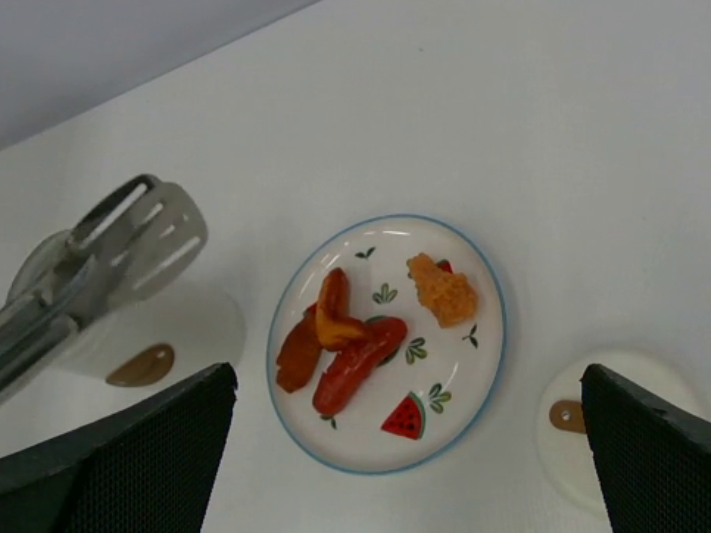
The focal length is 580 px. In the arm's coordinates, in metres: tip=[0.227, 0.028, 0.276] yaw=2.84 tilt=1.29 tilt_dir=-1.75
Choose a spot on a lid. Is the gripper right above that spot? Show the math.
Lid: at (571, 460)
Where the gripper would land: (566, 463)
Offset right in the image ≈ 0.004 m
Offset up in the image ≈ 0.002 m
Image right, in the arm's axes = (cos(yaw), sin(yaw)) = (cos(2.84), sin(2.84)) = (-0.955, 0.297)
Image up, in the arm's axes = (-sin(yaw), cos(yaw)) = (-0.297, -0.955)
Move = offset right * image right + offset up * image up = 0.004 * (-0.955, 0.297) + 0.002 * (-0.297, -0.955) = (-0.004, -0.001) m
New position = tip + move = (0.227, 0.028) + (-0.004, -0.001) = (0.223, 0.027) m
Distance to move = sqrt((-0.004)^2 + (-0.001)^2) = 0.004 m
Lined up (within 0.02 m)? 0.004 < 0.02, so yes
